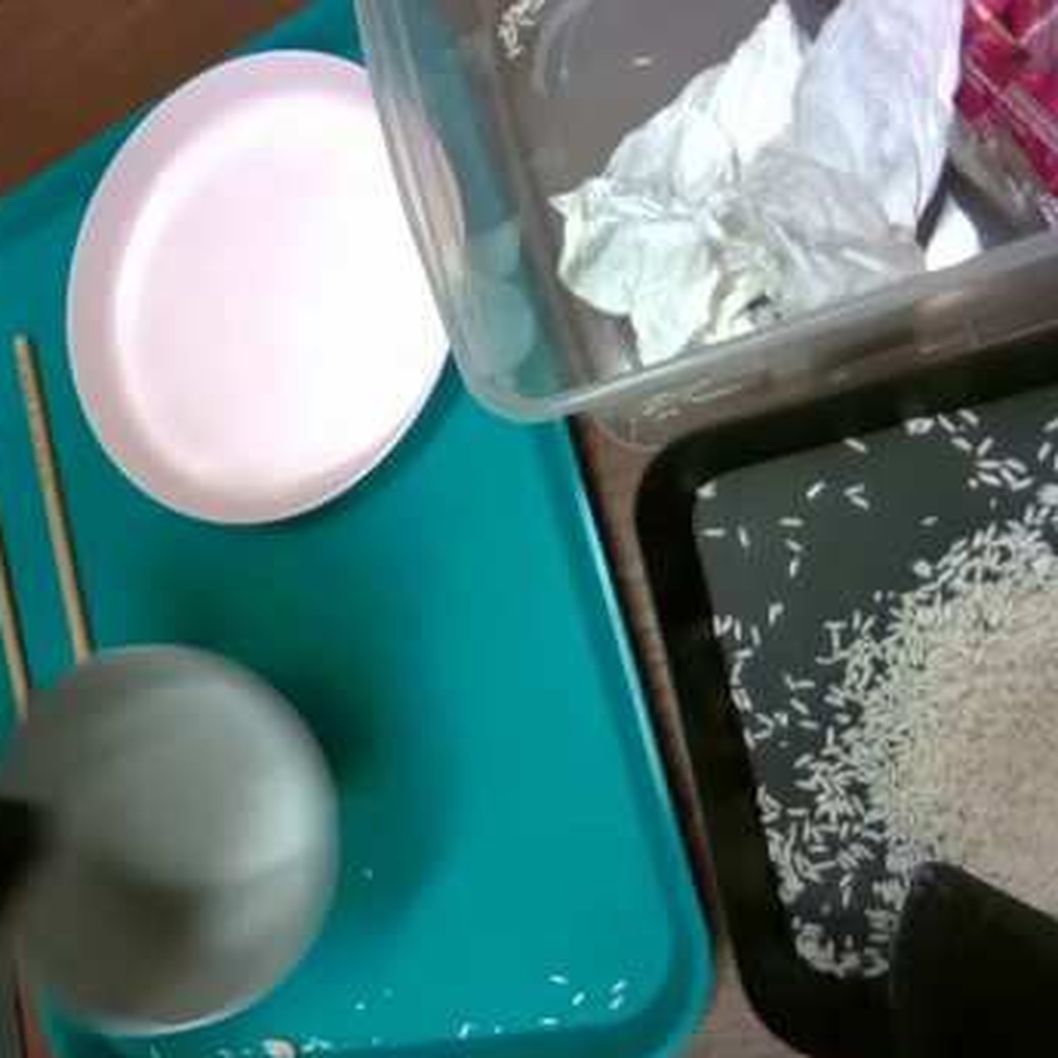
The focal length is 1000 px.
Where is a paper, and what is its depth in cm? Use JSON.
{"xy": [745, 216], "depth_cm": 29.1}
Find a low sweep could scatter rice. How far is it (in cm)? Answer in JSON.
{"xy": [979, 708], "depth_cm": 29.1}
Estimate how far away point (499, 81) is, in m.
0.357
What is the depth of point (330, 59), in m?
0.382
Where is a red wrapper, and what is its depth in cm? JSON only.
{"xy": [1013, 96], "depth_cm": 26.0}
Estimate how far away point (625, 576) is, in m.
0.338
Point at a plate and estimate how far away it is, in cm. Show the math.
Pixel: (253, 324)
Edges: (178, 90), (304, 508)
Size in the image = sqrt((304 - 178)^2 + (508 - 90)^2) = 437 px
Physical size ≈ 18.3 cm
Distance = focal length * physical size / size in the image = 1000 * 18.3 / 437 = 41.9 cm
